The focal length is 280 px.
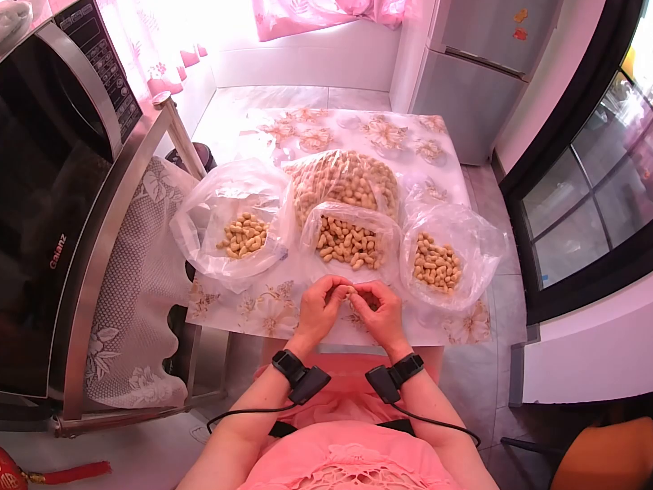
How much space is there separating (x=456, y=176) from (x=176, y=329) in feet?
2.67

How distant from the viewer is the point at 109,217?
29.0 cm

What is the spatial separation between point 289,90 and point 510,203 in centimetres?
152.0

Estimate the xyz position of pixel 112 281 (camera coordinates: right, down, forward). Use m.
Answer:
(-0.325, 0.062, 0.326)

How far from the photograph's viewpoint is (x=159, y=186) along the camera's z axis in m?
0.43

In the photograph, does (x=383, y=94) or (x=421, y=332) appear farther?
(x=383, y=94)

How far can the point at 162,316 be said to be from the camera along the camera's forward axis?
46.5 cm

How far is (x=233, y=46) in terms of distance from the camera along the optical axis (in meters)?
1.23

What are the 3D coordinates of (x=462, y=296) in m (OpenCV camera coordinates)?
(0.272, 0.105, 0.496)

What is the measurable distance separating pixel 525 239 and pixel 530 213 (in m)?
0.53

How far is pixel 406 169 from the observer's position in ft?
2.13

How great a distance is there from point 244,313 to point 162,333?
0.17 meters

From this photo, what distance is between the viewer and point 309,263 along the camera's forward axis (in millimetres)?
510

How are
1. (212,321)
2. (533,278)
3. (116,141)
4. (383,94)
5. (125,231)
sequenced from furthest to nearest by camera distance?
(383,94) > (533,278) > (212,321) > (125,231) > (116,141)

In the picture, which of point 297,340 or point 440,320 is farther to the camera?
point 440,320

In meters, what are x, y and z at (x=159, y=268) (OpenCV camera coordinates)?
(-0.294, 0.044, 0.421)

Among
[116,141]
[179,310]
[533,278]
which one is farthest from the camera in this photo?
[533,278]

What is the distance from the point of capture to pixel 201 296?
0.49 m

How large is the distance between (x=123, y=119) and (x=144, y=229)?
188 millimetres

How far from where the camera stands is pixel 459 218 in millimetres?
487

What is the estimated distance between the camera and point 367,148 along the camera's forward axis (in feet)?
2.19

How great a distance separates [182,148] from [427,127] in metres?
0.66
